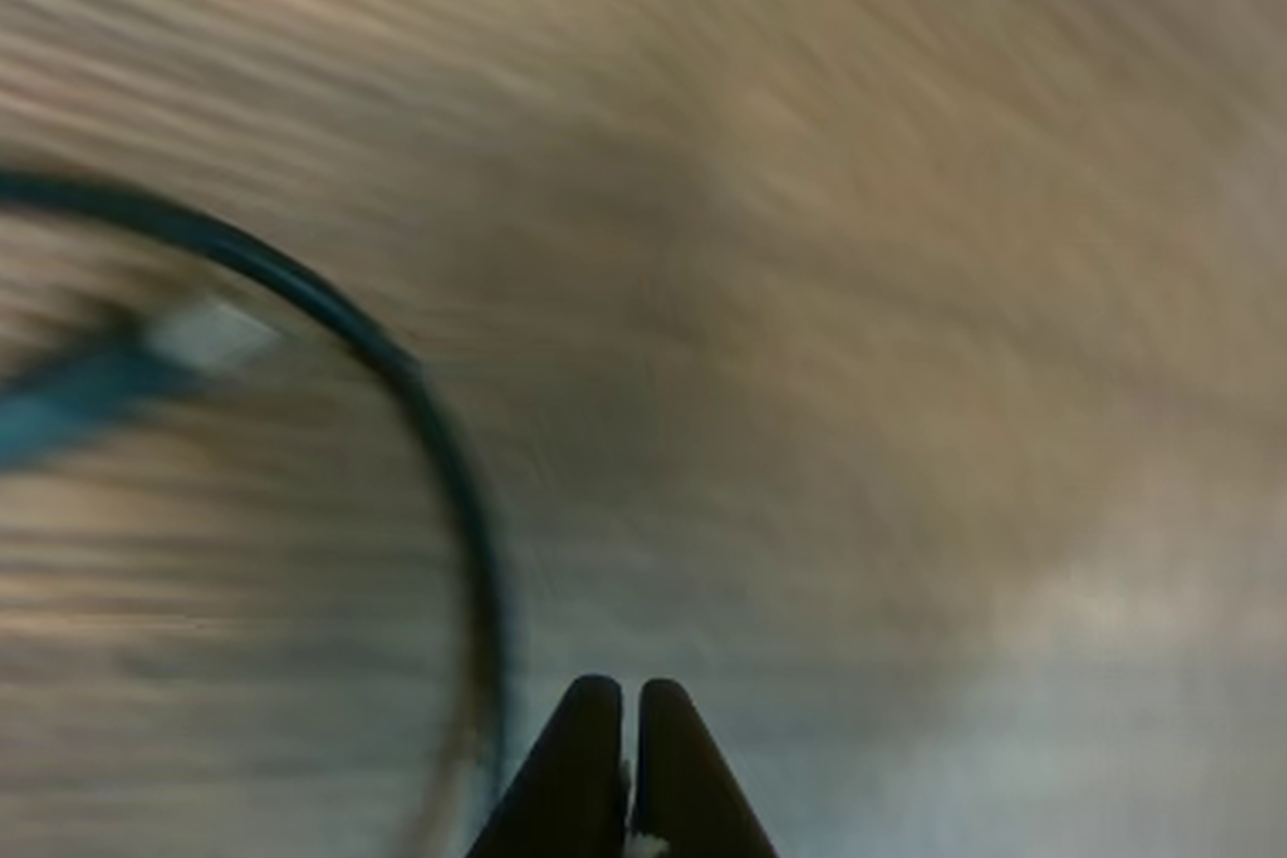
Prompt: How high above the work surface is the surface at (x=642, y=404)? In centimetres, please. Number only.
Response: 0.0

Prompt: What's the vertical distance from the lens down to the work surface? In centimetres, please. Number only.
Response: 10.5

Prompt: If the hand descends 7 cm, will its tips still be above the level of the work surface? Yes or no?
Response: No

